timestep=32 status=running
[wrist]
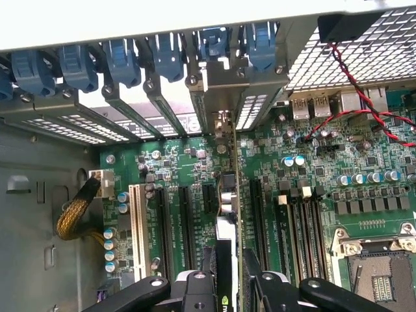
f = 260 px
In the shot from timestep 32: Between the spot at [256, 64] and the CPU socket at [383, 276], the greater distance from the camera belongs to the CPU socket at [383, 276].
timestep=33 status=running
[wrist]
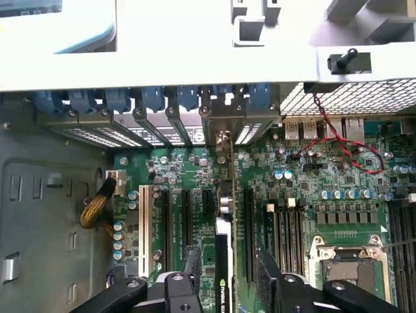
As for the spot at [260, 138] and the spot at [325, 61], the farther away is the spot at [260, 138].
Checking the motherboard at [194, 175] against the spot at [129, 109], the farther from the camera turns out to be the motherboard at [194, 175].
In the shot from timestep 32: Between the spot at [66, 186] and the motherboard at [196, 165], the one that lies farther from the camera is the motherboard at [196, 165].
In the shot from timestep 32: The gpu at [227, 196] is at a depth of 163 mm.
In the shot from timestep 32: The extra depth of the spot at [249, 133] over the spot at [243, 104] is 82 mm.
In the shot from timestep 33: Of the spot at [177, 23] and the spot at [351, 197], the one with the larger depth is the spot at [177, 23].
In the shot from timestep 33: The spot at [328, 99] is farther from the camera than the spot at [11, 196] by 46 mm.
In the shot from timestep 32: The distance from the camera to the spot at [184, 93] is 131 mm.
